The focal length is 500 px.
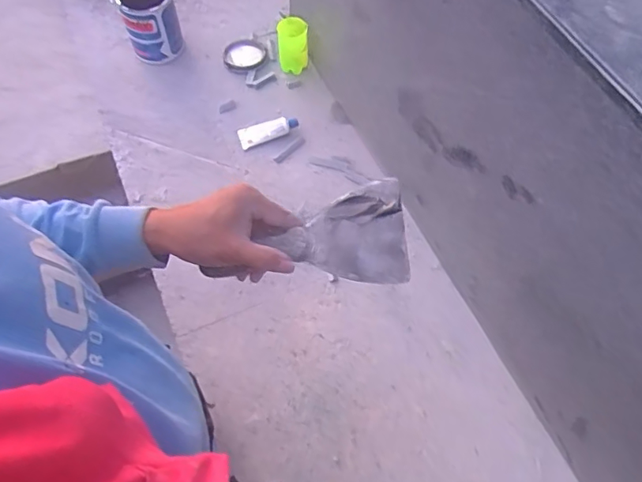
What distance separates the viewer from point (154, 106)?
970mm

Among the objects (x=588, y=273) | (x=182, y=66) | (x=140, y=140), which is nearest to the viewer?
(x=588, y=273)

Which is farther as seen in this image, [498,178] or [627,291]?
[498,178]

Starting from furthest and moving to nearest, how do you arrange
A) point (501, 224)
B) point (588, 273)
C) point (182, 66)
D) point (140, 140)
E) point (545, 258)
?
1. point (182, 66)
2. point (140, 140)
3. point (501, 224)
4. point (545, 258)
5. point (588, 273)

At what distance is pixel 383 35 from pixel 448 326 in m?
0.464

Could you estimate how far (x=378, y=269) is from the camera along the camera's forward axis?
1.461ft

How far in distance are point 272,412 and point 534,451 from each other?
35.5 centimetres

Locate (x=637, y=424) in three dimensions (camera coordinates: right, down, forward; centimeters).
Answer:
(32.5, 18.8, 51.1)

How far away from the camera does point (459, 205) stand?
2.283ft

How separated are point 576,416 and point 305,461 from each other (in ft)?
1.145

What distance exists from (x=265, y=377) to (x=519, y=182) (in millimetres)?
430

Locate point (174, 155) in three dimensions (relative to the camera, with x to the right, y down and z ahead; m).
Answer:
(-0.270, -0.157, 0.917)

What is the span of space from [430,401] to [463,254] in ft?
0.708

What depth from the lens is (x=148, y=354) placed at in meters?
0.371

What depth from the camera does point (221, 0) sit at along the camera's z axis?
3.821 feet

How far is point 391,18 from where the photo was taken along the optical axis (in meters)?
0.727

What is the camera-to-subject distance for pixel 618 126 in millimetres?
411

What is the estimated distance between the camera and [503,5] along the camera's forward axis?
1.570 feet

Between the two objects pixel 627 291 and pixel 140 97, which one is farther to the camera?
pixel 140 97

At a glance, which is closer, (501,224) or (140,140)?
(501,224)

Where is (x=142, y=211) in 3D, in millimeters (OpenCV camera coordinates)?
(-162, -27, 454)

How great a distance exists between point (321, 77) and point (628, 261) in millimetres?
713

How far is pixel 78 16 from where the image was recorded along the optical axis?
1.097 meters
